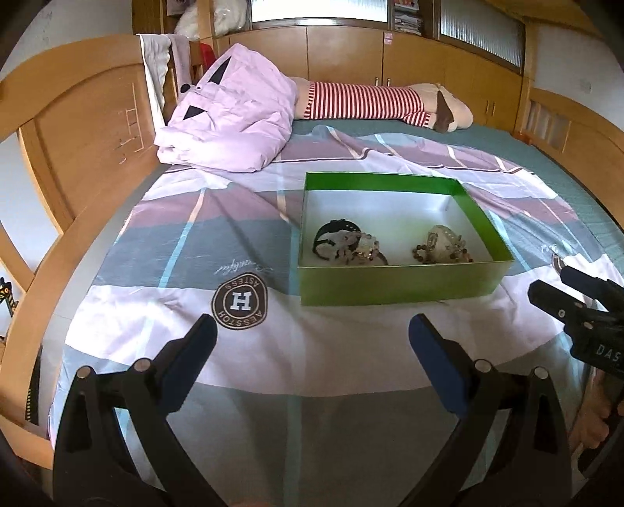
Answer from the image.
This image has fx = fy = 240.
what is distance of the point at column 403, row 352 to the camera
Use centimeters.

23.2 centimeters.

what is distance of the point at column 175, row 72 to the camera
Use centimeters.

55.1 centimeters.

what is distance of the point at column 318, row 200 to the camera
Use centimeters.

41.0 centimeters.

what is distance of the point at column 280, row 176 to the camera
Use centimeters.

52.9 centimeters.

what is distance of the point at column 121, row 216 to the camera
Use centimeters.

43.6 centimeters.

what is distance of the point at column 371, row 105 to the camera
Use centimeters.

86.9 centimeters.

